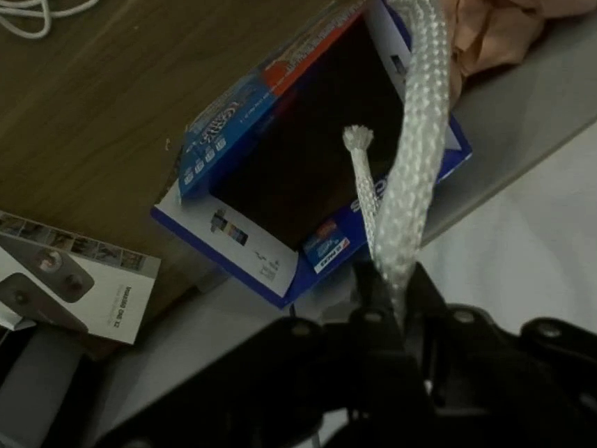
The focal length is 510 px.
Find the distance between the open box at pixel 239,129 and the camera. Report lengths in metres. 0.435 m
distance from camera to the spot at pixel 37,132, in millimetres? 638 mm
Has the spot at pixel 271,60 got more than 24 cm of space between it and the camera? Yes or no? yes
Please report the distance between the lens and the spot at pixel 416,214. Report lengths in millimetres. 158 mm
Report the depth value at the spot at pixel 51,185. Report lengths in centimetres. 66.7 cm
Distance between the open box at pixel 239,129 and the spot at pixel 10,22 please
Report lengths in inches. 13.7 in
